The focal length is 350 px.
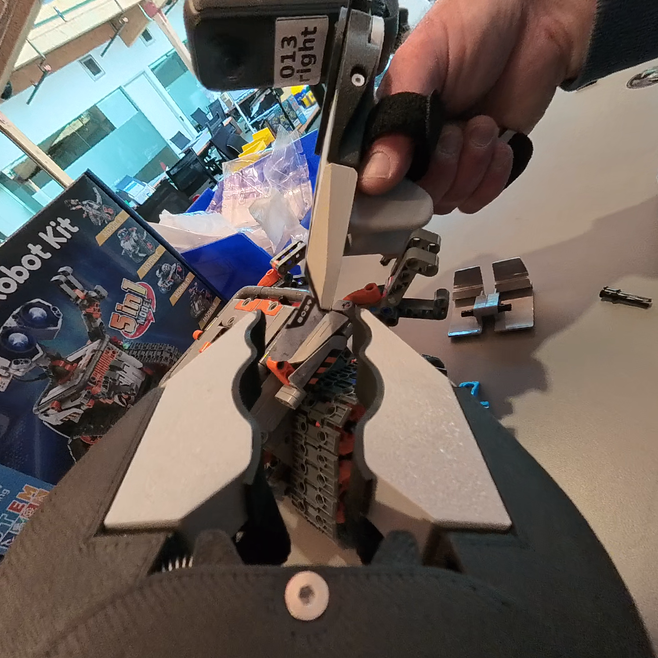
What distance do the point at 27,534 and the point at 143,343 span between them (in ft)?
1.11

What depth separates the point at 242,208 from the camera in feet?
1.70

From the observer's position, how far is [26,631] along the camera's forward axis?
4.4 centimetres

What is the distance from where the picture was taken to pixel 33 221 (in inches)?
12.01

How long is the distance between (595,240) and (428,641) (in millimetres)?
308

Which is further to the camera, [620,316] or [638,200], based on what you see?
[638,200]

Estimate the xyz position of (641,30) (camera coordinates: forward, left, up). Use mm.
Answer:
(182, -143, 137)

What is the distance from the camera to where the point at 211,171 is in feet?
14.82

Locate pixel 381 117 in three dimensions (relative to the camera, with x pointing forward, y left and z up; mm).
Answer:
(167, -22, 95)

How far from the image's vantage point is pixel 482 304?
263 mm

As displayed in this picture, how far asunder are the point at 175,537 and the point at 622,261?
30.3 centimetres

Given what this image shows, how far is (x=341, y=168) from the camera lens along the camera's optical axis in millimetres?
165

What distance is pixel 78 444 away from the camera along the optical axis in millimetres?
309

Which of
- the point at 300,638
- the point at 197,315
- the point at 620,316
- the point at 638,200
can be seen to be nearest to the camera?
the point at 300,638

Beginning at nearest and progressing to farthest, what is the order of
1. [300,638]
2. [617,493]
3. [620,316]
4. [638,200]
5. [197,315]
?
[300,638] < [617,493] < [620,316] < [638,200] < [197,315]

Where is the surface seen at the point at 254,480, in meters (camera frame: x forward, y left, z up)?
(0.069, 0.015, -0.031)

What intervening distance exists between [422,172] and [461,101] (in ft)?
0.15

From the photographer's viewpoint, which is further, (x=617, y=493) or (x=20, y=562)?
(x=617, y=493)

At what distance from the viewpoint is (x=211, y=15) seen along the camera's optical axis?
18.7cm

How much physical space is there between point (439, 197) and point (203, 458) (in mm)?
194

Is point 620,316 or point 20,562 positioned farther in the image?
point 620,316

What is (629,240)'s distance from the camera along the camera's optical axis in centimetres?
25.8

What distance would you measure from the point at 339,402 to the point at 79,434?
0.28 metres
